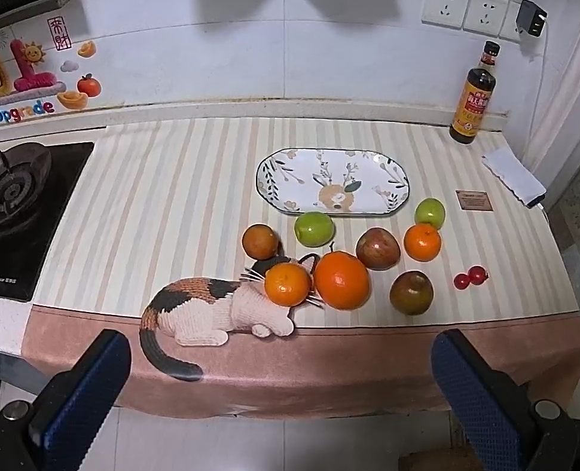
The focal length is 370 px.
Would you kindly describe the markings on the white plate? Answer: The white plate has floral and leaf designs with a dark rim.
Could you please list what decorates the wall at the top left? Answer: Fruit pictures, a smiling sun and lettering
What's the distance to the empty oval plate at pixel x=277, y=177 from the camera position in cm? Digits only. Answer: 66.3
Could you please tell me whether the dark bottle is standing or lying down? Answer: The dark bottle is standing upright with its cap on.
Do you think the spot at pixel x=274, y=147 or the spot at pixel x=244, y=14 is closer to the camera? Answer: spot at pixel x=244, y=14
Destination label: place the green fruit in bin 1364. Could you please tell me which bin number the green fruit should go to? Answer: Bin 1364
